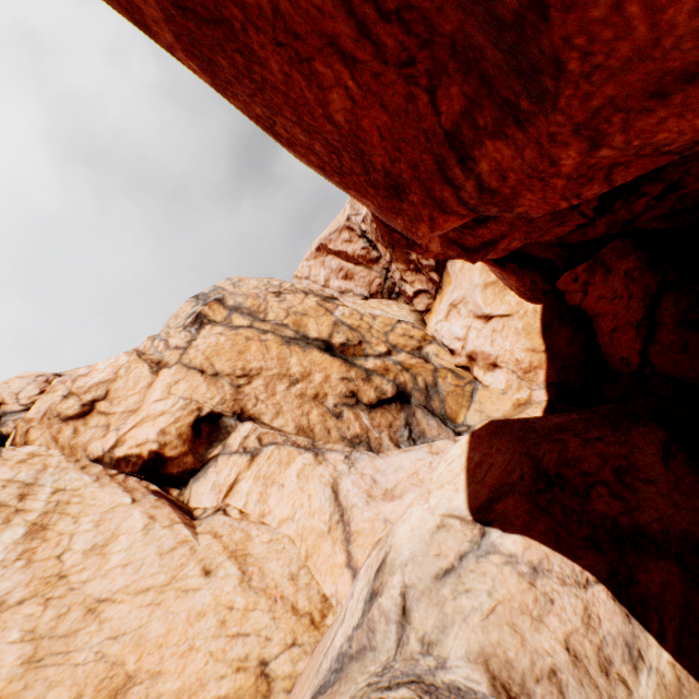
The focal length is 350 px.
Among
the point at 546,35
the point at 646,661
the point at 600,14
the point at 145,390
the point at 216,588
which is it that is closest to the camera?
the point at 600,14

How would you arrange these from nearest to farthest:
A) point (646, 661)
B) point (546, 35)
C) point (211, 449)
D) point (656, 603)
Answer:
point (546, 35) < point (646, 661) < point (656, 603) < point (211, 449)

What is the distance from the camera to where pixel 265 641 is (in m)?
7.75

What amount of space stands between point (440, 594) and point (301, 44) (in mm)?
5286

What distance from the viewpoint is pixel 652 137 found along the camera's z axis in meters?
1.77

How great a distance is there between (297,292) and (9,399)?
56.4ft

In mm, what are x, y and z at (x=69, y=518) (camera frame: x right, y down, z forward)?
(-8942, 5386, 11156)

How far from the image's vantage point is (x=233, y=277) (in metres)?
27.9

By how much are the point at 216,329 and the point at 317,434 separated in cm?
880

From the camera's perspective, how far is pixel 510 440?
5.03m

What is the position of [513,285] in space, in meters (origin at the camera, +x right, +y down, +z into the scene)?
(5.20, -2.02, 11.06)

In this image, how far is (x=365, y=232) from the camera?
115 feet

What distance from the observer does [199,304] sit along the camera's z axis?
22406mm

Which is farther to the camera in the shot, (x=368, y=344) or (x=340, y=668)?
(x=368, y=344)

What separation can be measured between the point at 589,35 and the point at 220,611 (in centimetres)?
1091

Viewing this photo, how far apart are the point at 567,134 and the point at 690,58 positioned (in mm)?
620

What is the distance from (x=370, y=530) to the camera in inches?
377

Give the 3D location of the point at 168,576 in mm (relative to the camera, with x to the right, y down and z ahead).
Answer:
(-4699, 5892, 9086)

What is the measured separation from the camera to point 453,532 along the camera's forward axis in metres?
4.54

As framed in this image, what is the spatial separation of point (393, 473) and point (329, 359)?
9.81 meters

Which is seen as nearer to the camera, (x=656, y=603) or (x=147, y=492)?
(x=656, y=603)

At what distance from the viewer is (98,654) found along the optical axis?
7.43m

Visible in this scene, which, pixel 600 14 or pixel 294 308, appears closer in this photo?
pixel 600 14
